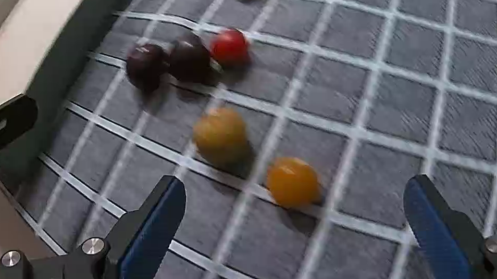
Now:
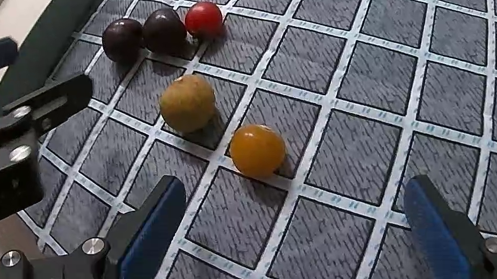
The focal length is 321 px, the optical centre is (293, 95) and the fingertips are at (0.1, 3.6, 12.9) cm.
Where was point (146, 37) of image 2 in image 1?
[172, 65]
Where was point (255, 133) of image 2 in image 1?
[290, 167]
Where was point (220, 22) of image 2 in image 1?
[245, 49]
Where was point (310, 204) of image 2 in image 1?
[341, 230]
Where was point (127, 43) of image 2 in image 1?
[150, 70]
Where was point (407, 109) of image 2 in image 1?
[428, 138]
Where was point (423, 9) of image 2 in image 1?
[441, 37]
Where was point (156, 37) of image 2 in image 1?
[182, 65]
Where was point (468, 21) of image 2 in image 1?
[483, 48]
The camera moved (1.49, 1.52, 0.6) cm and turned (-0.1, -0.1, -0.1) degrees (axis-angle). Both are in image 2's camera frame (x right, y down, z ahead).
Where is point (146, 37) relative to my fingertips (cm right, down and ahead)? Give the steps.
Match in image 1: (172, 65)
Lens distortion: too large to triangulate
Depth by eye: about 17.3 cm
Right of the camera: about -8.7 cm
Down from the camera: about -3.4 cm
From the fingertips = (right, down, depth) - fingertips = (-8.7, -3.4, 17.3) - (0.1, 3.6, 12.9) = (-8.8, -7.0, 4.4) cm
Would closing now pinch that exact spot? no
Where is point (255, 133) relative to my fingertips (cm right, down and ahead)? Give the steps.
Match in image 1: (290, 167)
Lens distortion: small
Corrected for the turn = (290, 167) rotated by (0.1, 0.1, 0.1) degrees = (290, 166)
Disparity in x = 290 - 255 = 35 px
Pixels from centre = 290 - 293 = -3 px
Depth = (focal length * move right - pixels from centre * move ahead) / disparity = (321 * 1.49 - (-3) * 0.6) / 35 = (478.29 - (-1.8)) / 35 = 480.09 / 35 = 13.7 cm
Right of the camera = (x - centre x) * depth / focal length = (255 - 293) * 13.7 / 321 = -1.6 cm
Down from the camera = (y - centre y) * depth / focal length = (133 - 95) * 13.7 / 321 = 1.6 cm
From the fingertips = (right, down, depth) - fingertips = (-1.6, 1.6, 13.7) - (0.1, 3.6, 12.9) = (-1.7, -2.0, 0.8) cm
Would closing now pinch that exact spot? maybe
